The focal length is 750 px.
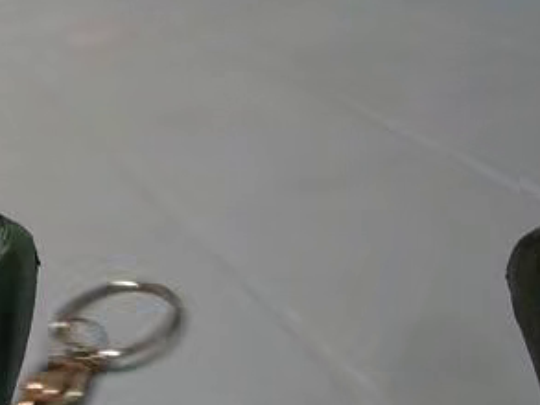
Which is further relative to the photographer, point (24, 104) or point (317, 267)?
point (24, 104)

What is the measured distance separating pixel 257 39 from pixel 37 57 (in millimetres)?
153

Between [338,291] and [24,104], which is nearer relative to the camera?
[338,291]

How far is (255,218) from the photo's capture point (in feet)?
0.953

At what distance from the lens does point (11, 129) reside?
1.311 feet

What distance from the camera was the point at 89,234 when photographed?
11.55 inches

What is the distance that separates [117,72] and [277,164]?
0.175 metres

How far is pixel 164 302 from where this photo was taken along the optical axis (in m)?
0.249

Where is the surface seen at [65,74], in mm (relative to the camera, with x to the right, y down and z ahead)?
(-130, -81, 467)

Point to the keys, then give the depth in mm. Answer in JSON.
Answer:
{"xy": [83, 367], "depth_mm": 224}

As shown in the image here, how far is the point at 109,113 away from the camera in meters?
0.403

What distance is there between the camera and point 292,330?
0.755 ft

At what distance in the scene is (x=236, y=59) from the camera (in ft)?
1.476

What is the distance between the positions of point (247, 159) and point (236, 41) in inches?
6.68

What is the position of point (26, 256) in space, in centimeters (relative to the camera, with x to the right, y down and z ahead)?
(-3.2, 0.7, 9.5)

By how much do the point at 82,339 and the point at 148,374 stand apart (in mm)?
30

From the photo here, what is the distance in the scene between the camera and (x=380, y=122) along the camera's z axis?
352 mm

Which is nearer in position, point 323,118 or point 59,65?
point 323,118
